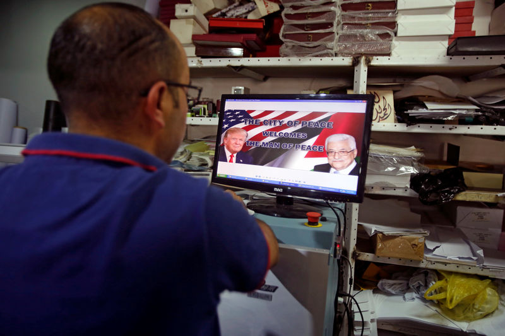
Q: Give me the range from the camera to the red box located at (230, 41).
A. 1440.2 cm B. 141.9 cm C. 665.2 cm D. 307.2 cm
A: B.
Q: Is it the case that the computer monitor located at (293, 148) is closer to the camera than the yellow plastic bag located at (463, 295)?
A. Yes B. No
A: A.
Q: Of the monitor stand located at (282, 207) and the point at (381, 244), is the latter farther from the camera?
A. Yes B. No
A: A.
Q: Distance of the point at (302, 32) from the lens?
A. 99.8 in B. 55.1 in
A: B.
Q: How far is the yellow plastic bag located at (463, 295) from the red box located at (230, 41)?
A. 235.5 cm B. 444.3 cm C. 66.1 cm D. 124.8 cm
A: D.
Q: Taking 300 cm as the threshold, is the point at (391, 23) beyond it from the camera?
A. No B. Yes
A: A.
